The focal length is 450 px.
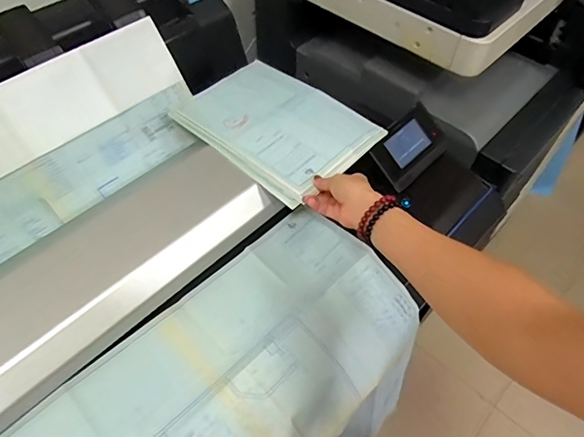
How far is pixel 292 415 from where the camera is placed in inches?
22.23

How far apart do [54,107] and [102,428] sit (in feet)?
1.550

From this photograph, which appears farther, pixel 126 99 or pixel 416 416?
pixel 416 416

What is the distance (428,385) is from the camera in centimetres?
134.2

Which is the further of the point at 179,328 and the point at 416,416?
the point at 416,416

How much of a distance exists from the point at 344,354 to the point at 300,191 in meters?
0.236

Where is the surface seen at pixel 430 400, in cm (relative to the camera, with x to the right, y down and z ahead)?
(41.2, 54.1, 133.5)

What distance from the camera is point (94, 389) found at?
0.564 metres

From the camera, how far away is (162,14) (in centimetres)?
85.4

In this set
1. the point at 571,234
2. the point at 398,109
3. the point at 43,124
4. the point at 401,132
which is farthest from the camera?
the point at 571,234

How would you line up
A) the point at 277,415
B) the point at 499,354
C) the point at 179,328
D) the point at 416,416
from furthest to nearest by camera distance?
1. the point at 416,416
2. the point at 179,328
3. the point at 277,415
4. the point at 499,354

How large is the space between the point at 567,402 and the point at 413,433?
1128 millimetres

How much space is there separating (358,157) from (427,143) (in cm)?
17.3

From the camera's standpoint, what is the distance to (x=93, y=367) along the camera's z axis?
59.0 cm

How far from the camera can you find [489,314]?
1.301ft

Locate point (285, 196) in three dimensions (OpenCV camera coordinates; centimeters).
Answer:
(-0.9, -3.3, 66.8)

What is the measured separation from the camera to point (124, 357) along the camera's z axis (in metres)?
0.592

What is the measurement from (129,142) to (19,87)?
173mm

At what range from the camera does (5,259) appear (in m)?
0.672

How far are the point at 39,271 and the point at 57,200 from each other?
0.114 metres

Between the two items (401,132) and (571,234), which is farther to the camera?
(571,234)

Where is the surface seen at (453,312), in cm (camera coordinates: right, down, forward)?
(15.7, 9.2, 43.7)

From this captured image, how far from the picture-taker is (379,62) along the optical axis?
1022mm
